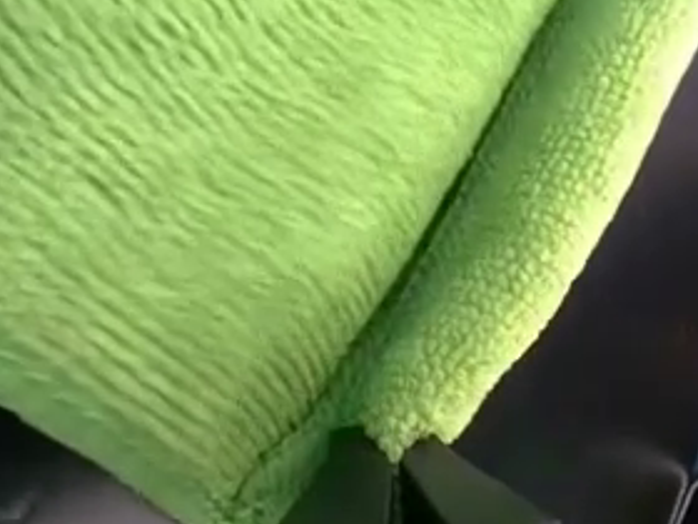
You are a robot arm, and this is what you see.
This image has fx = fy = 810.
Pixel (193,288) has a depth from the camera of 92mm.
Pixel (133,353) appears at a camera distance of 86mm.
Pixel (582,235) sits 125mm from the camera.
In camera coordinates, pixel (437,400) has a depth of 108mm.
